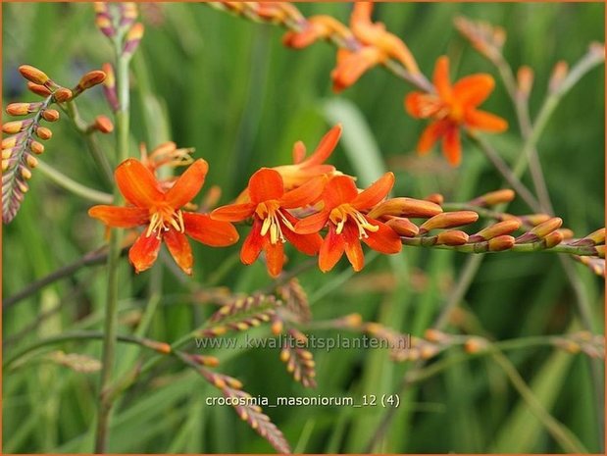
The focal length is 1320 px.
Would you mind estimating how wide the orange flower at 163,214 is? No need to be exact.
47 millimeters
Need the orange bud at 405,208's length. No need to be exact.
25 millimeters
Can I get the width of the orange bud at 405,208? No need to be exact.
6 millimeters
